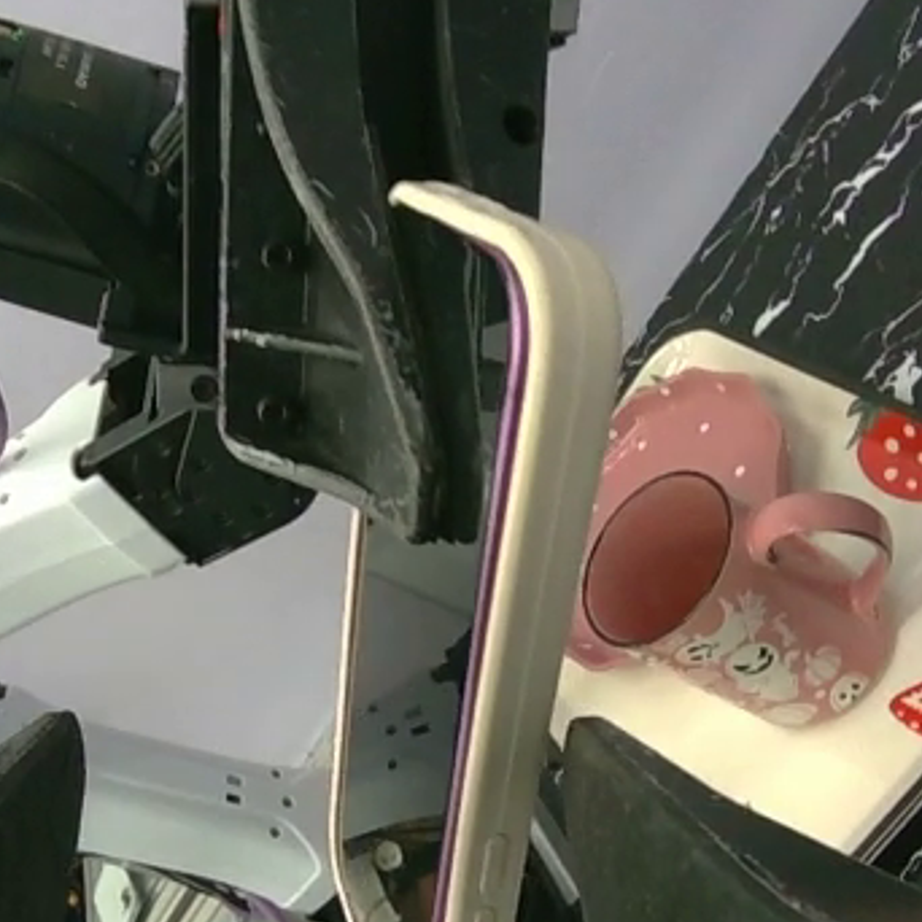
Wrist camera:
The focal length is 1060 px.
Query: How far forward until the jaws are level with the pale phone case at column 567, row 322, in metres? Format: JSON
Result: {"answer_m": 0.019}
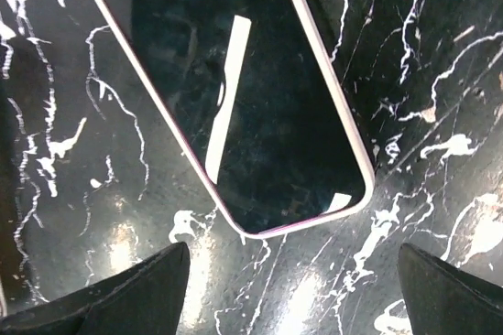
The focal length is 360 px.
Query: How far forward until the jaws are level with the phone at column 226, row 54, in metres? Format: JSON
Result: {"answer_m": 0.054}
